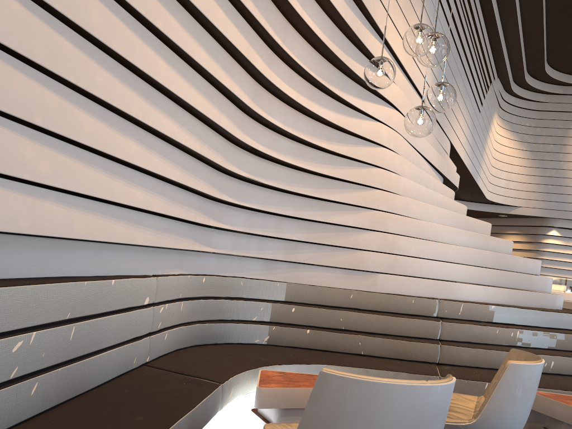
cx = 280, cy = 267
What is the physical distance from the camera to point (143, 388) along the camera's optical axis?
2473mm

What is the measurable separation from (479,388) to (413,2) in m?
3.29

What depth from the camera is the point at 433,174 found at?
5658 millimetres

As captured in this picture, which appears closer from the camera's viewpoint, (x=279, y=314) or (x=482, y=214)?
(x=279, y=314)

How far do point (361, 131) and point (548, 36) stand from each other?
7.44 m

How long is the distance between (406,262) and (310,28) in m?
2.24

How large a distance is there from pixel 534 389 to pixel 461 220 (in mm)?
3048

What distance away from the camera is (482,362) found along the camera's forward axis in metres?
4.20

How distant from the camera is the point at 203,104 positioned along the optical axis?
2.55 metres

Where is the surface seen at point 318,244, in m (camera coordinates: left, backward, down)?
(-0.32, -4.17, -0.19)

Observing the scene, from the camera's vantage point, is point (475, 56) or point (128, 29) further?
point (475, 56)

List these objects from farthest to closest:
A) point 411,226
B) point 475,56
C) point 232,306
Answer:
point 475,56, point 411,226, point 232,306

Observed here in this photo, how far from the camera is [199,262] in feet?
11.9

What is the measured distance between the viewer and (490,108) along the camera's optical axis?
9305 millimetres

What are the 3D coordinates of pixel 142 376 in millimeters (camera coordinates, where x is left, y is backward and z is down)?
(750, -2685, 594)

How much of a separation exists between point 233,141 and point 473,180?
6.80 meters

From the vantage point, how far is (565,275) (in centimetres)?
1158

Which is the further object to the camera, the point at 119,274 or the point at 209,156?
the point at 209,156

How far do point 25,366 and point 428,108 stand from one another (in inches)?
88.8

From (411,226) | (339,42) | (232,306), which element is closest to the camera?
(339,42)

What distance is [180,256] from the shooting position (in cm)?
335

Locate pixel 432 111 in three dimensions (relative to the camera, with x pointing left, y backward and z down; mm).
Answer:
(-812, -2625, -833)

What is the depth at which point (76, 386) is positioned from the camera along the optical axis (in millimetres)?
2180
